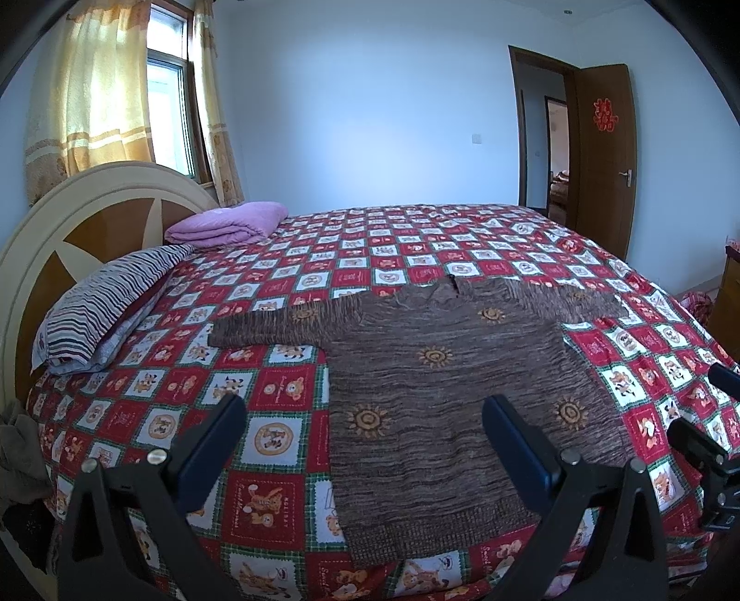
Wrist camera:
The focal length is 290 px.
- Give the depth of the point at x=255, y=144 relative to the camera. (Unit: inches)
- Approximately 75.4 inches
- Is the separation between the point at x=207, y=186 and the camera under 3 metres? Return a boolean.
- True
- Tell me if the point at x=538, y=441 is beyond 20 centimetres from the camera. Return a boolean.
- False
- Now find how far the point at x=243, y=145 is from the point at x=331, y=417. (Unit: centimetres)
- Approximately 238.8 centimetres
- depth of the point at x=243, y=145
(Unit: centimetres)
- Approximately 190.2 centimetres
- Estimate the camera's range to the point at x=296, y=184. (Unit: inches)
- Approximately 83.7 inches
